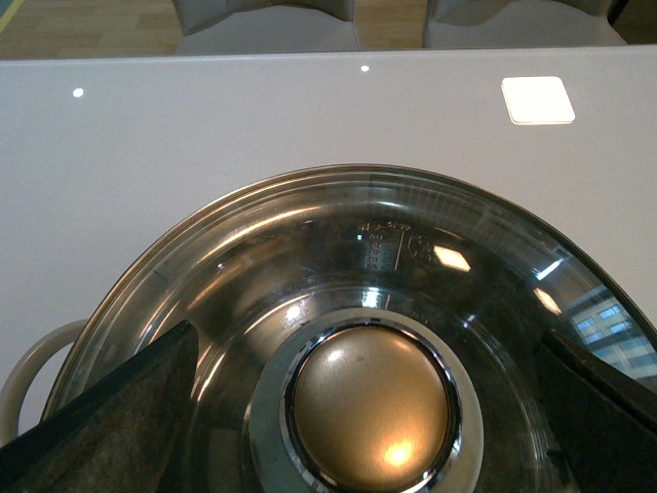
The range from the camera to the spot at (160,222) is 38 cm.
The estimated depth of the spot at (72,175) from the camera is 42 cm.
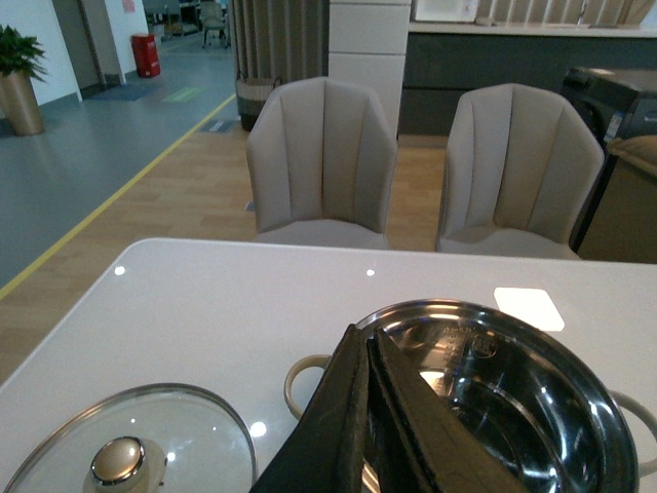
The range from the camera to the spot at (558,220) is 136 cm.
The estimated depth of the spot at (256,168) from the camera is 133 cm.
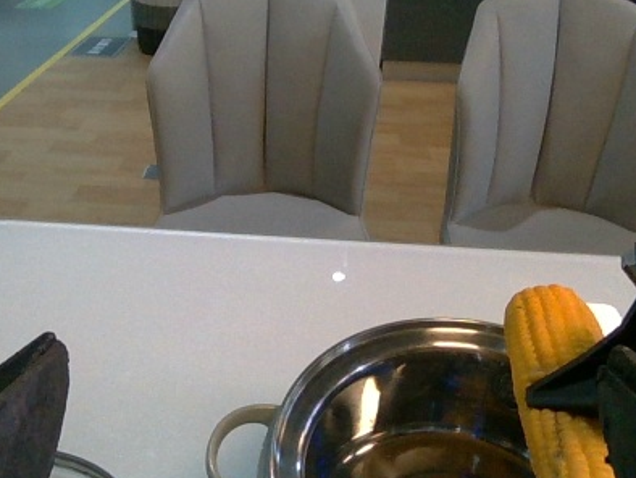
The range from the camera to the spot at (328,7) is 130 cm.
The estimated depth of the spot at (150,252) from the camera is 76 cm.
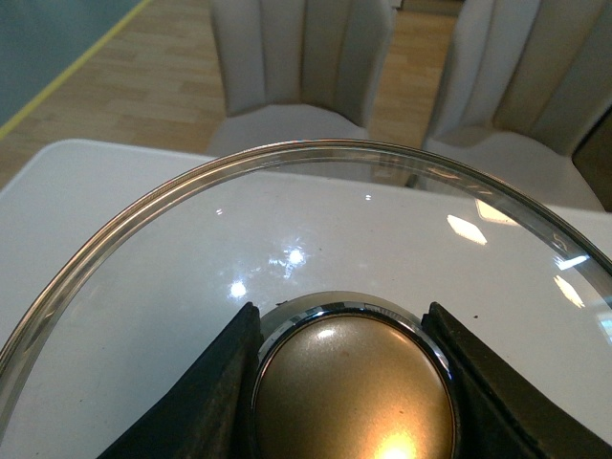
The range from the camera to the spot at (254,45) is 109 cm.
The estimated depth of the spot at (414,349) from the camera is 8 cm.
